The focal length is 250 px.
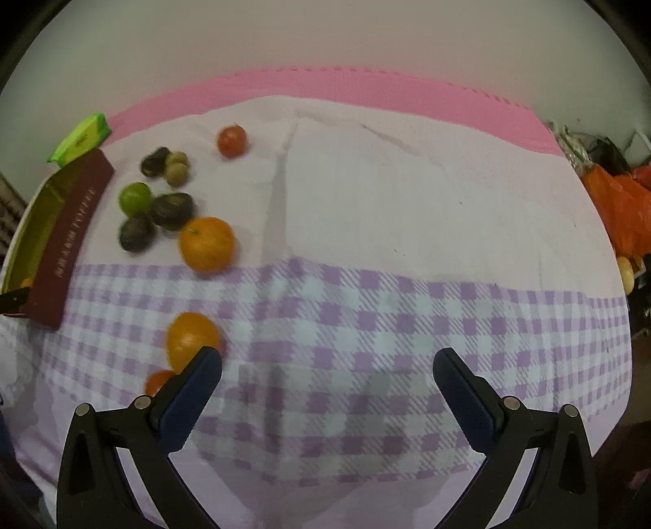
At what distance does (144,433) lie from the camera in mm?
46

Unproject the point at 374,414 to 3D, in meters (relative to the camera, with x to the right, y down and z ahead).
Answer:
(0.029, 0.084, 0.135)

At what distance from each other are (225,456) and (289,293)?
11.8 centimetres

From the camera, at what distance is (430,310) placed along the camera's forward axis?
0.161 metres

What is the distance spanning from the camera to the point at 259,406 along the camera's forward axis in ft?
0.421

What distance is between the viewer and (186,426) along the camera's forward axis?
0.066 m

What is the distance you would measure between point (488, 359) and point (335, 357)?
0.112m

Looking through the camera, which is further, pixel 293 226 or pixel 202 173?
pixel 202 173

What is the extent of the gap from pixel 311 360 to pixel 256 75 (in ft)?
1.494

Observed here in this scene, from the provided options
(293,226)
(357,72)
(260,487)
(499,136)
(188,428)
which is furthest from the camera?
(357,72)

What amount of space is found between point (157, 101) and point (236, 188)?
0.393 meters

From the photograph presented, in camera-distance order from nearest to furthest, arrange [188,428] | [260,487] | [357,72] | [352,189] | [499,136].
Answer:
[188,428] < [260,487] < [352,189] < [499,136] < [357,72]

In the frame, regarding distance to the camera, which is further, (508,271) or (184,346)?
(508,271)

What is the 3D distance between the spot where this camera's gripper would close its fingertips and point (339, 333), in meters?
0.022

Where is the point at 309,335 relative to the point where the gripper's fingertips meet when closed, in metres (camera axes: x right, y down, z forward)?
(-0.012, -0.002, 0.015)

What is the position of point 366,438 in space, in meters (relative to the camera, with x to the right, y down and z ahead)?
(0.024, 0.099, 0.128)

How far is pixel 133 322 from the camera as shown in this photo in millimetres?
153

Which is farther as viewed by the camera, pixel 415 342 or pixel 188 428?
pixel 415 342

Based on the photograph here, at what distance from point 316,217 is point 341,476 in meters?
0.182

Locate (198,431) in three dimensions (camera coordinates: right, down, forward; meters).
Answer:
(-0.085, 0.102, 0.126)

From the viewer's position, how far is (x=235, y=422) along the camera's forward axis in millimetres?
131

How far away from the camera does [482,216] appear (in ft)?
0.647

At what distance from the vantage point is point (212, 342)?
0.432 ft

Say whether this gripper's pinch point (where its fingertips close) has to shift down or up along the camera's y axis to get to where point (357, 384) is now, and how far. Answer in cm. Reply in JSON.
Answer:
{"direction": "down", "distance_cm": 2.9}

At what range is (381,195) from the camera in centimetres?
20.0

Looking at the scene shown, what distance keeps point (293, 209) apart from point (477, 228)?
159mm

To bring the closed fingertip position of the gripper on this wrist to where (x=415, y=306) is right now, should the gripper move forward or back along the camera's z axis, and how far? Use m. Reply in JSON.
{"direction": "forward", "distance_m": 0.032}
